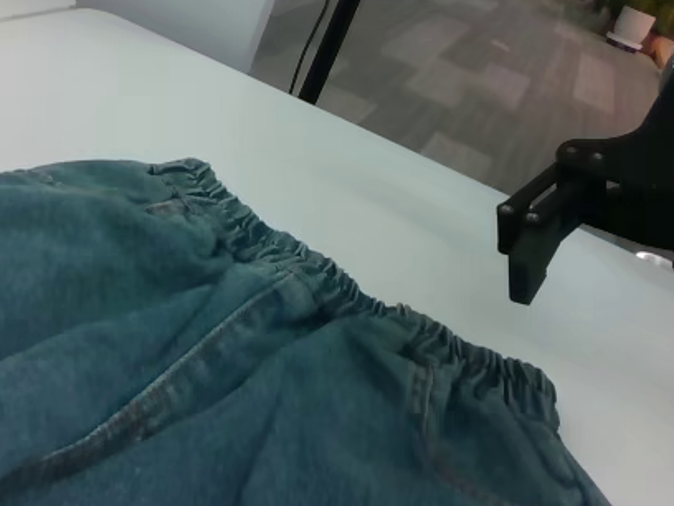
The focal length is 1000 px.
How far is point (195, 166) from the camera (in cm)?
52.1
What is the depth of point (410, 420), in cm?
39.8
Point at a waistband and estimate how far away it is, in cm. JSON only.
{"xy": [309, 267], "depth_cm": 47.1}
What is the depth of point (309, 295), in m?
0.451
